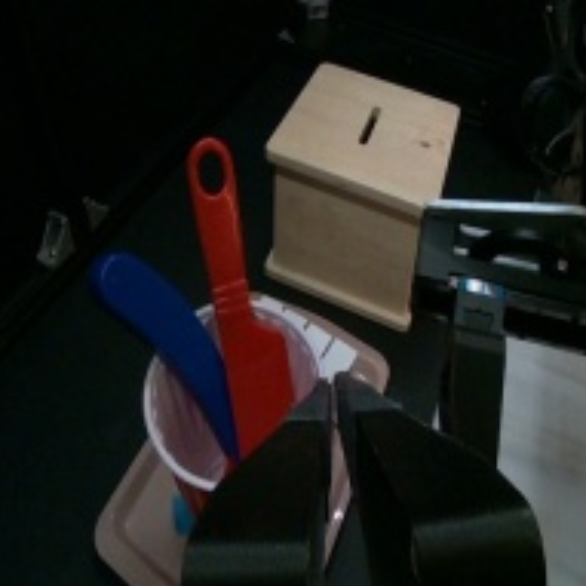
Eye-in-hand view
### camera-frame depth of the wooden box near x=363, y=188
393 millimeters

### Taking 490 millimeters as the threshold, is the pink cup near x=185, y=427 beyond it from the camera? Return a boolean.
false

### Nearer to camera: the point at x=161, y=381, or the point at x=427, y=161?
the point at x=161, y=381

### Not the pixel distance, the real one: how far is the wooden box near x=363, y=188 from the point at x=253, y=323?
152 millimeters

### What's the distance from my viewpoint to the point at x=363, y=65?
799 millimeters

